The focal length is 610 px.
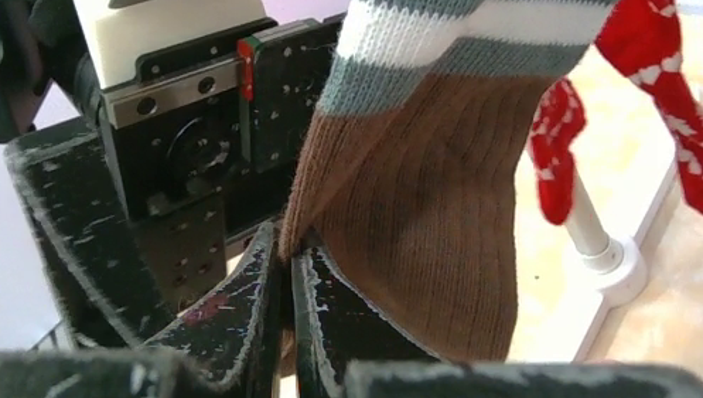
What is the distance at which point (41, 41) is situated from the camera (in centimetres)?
23.5

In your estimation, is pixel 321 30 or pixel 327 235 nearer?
pixel 327 235

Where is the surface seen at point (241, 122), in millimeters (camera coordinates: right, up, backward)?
(-37, 25, -200)

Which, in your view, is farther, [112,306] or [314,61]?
[314,61]

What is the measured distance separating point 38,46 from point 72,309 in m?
0.124

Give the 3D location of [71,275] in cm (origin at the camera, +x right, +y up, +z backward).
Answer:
(-7.8, -2.1, -16.7)

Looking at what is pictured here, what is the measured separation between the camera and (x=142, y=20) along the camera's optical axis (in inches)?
6.73

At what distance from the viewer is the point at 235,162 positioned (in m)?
0.206

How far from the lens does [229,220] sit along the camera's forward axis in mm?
225

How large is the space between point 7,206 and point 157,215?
66.0 centimetres

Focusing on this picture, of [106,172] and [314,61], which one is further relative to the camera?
[314,61]

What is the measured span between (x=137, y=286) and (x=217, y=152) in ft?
0.163

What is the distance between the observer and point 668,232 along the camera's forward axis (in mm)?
499

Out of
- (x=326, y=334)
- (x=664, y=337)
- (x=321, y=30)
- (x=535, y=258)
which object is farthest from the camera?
(x=535, y=258)

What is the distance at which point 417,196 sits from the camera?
156 mm

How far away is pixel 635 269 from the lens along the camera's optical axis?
0.469m

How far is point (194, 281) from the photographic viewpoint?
20.6 cm

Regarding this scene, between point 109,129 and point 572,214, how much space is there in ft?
1.153

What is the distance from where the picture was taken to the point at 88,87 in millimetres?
219

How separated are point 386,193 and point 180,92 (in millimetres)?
73

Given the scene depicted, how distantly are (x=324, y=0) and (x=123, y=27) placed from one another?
2.390 ft

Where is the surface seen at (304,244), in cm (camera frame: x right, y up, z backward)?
(-1.0, -0.9, -12.6)

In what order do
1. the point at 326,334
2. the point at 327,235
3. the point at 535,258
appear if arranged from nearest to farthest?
the point at 326,334, the point at 327,235, the point at 535,258
